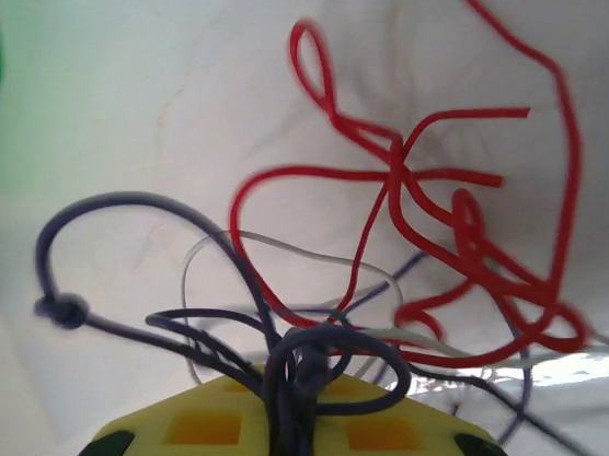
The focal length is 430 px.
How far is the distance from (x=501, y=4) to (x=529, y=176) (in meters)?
0.041

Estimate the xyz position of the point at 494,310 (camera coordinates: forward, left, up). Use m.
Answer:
(0.118, -0.052, -0.022)

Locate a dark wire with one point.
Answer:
(147, 200)

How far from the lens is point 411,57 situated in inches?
4.53

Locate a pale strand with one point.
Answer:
[268, 241]

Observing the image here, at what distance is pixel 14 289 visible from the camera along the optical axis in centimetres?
32.1

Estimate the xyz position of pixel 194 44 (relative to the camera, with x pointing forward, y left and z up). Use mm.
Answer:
(157, 41, 68)

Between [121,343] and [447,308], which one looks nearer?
[447,308]

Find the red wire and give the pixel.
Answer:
(397, 178)

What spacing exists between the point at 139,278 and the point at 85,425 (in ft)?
0.551

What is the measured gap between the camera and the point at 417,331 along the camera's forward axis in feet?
0.437

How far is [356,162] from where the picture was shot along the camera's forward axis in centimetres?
13.2

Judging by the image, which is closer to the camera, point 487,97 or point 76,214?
point 487,97

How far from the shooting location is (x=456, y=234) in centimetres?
11.9

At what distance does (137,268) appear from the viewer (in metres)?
0.215

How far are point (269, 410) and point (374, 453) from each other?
0.053 feet

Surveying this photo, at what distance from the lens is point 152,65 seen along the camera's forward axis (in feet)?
0.565

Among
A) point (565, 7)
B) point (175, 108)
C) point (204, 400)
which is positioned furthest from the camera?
point (175, 108)

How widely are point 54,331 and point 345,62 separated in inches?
11.16

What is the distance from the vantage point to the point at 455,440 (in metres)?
0.063
